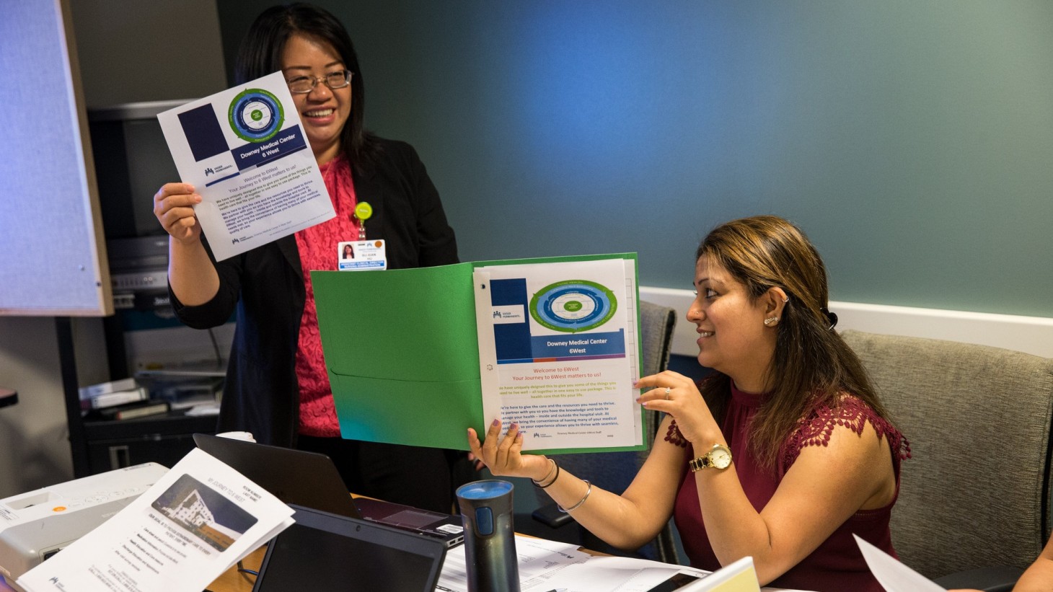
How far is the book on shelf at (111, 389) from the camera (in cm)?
329.3
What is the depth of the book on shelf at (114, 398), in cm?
321.7
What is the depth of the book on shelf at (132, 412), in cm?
319.7
